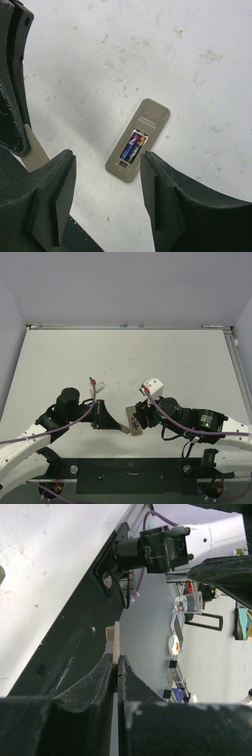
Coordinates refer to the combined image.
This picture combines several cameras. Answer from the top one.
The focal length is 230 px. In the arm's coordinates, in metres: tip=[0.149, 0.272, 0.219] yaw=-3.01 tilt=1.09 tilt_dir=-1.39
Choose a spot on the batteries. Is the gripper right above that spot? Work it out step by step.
Batteries: pixel (132, 147)
Going straight down, the gripper lands at: (122, 165)
Gap right in the image ≈ 0.015 m
Gap up in the image ≈ 0.027 m
Image right, in the arm's axes = (cos(yaw), sin(yaw)) = (cos(-3.01), sin(-3.01)) = (-0.991, -0.131)
Image up, in the arm's axes = (-sin(yaw), cos(yaw)) = (0.131, -0.991)
Move = gap right · image right + gap up · image up = 0.015 · (-0.991, -0.131) + 0.027 · (0.131, -0.991) = (-0.011, -0.029) m
Target = tip + move = (0.149, 0.272) + (-0.011, -0.029) = (0.138, 0.243) m
Distance to move = √((-0.011)² + (-0.029)²) = 0.031 m
Lined up (within 0.02 m)? 0.031 ≥ 0.02, so no
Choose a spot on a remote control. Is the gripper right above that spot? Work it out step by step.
Remote control: pixel (151, 114)
Going straight down, the gripper lands at: (122, 165)
Gap right in the image ≈ 0.046 m
Gap up in the image ≈ 0.079 m
Image right, in the arm's axes = (cos(yaw), sin(yaw)) = (cos(-3.01), sin(-3.01)) = (-0.991, -0.131)
Image up, in the arm's axes = (-sin(yaw), cos(yaw)) = (0.131, -0.991)
Move = gap right · image right + gap up · image up = 0.046 · (-0.991, -0.131) + 0.079 · (0.131, -0.991) = (-0.035, -0.084) m
Target = tip + move = (0.149, 0.272) + (-0.035, -0.084) = (0.114, 0.188) m
Distance to move = √((-0.035)² + (-0.084)²) = 0.091 m
Lined up (within 0.02 m)? 0.091 ≥ 0.02, so no
